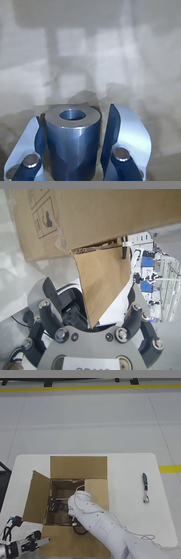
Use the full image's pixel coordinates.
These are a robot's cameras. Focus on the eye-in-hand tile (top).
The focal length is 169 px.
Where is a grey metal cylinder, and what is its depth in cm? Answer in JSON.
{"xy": [71, 149], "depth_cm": 10.7}
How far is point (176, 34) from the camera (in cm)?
12.0
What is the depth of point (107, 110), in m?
0.142
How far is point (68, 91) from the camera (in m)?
0.134
